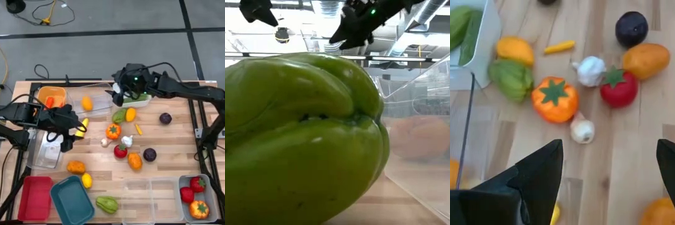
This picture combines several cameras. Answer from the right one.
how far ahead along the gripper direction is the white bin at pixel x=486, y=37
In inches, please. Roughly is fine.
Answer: 12in
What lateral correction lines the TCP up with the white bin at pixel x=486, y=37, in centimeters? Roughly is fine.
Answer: 20cm left
